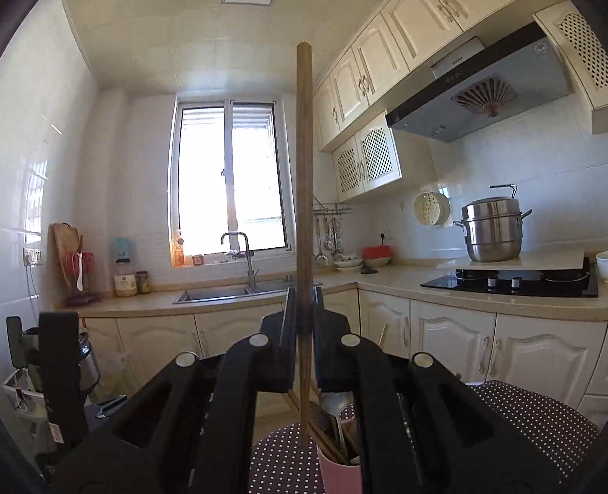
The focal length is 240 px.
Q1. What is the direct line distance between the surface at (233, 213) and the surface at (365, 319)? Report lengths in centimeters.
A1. about 119 cm

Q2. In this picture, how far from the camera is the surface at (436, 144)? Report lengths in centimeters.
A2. about 124 cm

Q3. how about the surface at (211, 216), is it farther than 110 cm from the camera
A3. yes

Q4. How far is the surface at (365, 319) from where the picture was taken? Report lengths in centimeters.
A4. about 125 cm

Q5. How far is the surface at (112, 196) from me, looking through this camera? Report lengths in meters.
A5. about 1.28 m

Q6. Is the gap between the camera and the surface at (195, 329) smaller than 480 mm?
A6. no

